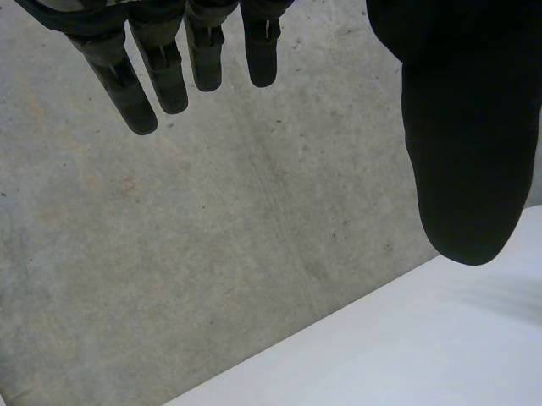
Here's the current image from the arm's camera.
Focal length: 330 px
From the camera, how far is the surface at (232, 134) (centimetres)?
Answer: ~67.5cm
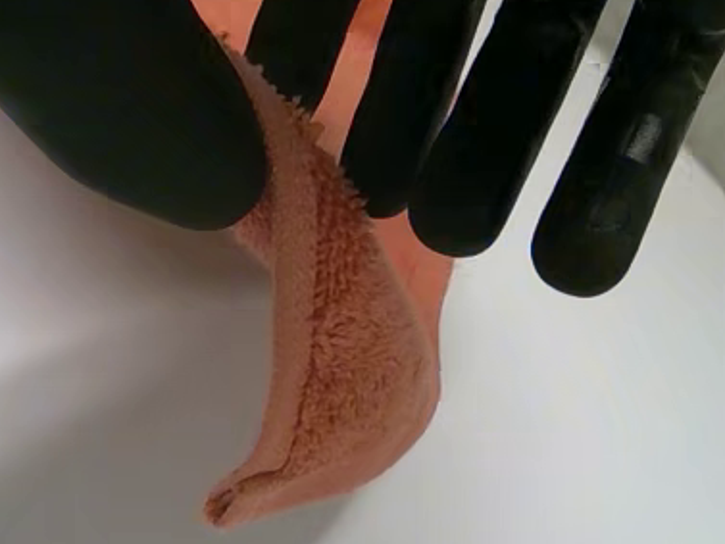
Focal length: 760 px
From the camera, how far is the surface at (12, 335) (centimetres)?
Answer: ~22.1cm
